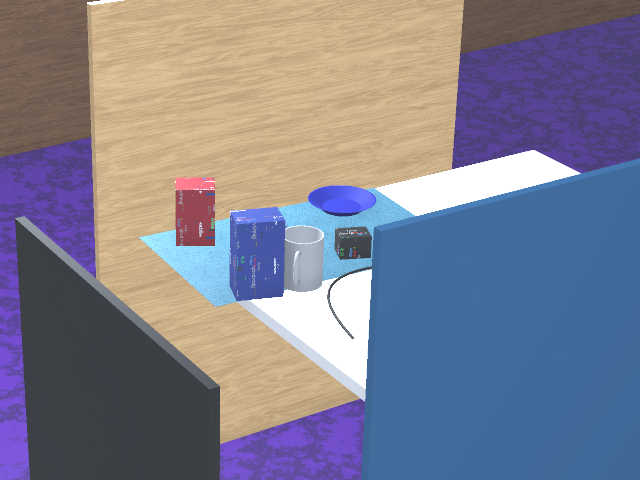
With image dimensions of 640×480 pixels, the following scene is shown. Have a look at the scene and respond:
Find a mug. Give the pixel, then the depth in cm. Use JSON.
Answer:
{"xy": [303, 258], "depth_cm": 307.7}

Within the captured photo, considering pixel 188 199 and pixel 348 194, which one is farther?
pixel 348 194

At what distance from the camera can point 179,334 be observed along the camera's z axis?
12.618 ft

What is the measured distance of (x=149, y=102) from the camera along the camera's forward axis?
11.631 feet

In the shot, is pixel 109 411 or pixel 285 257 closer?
pixel 109 411

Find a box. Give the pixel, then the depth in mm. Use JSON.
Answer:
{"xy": [353, 243], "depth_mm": 3235}

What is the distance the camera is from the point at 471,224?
272.6cm

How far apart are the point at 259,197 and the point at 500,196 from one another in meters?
1.16

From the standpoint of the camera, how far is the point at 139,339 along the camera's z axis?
2.72 m

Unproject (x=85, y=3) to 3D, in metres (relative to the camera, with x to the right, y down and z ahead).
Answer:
(-0.857, -0.864, 5.731)

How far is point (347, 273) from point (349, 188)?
40.1 cm

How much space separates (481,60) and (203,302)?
3364 millimetres

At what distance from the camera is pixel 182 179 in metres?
3.28

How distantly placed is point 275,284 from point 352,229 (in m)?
0.27

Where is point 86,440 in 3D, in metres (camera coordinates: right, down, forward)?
(-0.452, 0.388, 3.035)

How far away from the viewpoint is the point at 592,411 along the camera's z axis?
3116mm

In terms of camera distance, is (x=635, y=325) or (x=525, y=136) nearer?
(x=635, y=325)

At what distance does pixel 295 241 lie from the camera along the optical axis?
3150 mm

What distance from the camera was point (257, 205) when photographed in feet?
12.57
